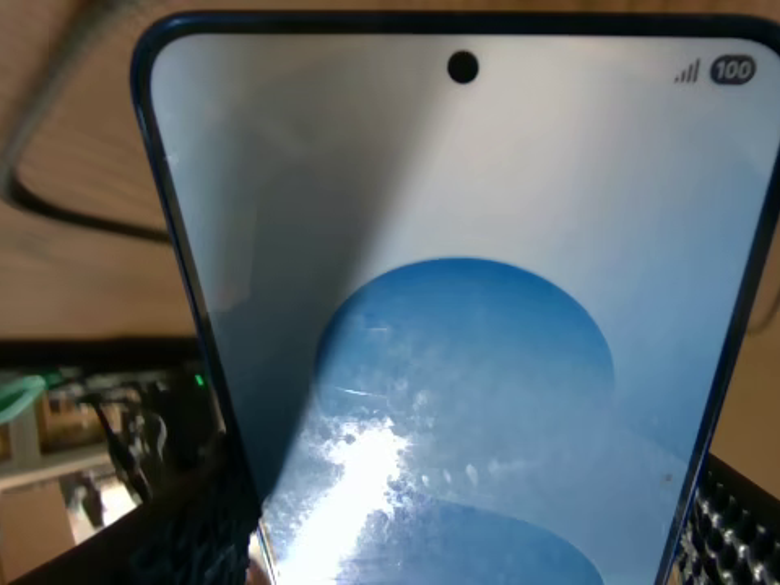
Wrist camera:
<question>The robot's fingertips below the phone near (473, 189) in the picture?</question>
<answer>yes</answer>
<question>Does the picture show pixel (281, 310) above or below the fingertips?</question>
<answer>above</answer>
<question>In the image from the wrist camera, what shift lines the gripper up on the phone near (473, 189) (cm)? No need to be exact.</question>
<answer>right by 0 centimeters / up by 6 centimeters</answer>
